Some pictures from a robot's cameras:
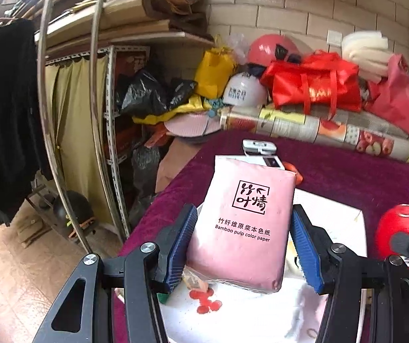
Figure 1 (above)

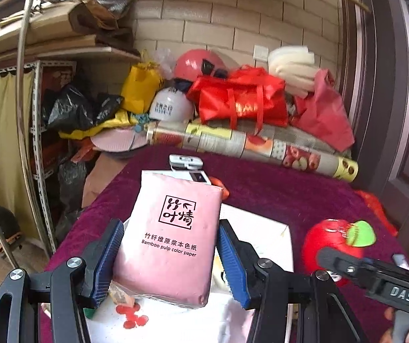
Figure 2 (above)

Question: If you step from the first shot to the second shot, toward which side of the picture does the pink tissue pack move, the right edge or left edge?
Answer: left edge

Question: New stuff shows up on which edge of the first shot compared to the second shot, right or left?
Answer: left

